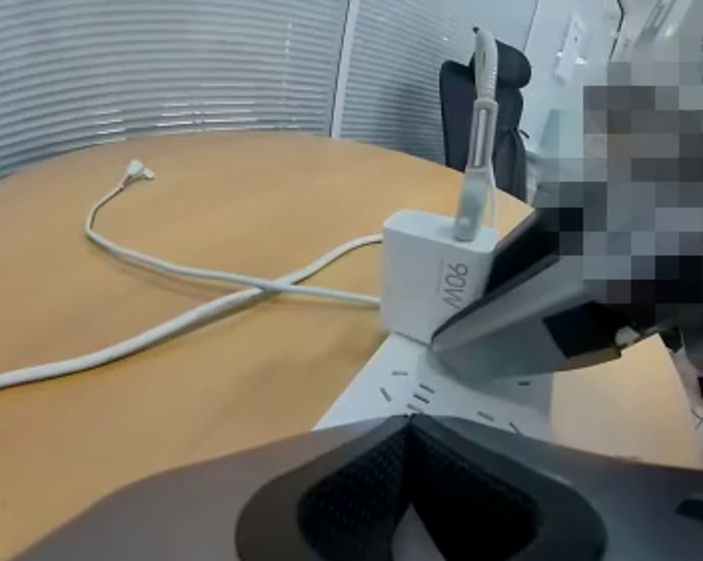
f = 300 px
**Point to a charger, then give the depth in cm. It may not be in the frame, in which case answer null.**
(428, 282), 12.5 centimetres

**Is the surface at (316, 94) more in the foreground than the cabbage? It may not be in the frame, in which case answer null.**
null

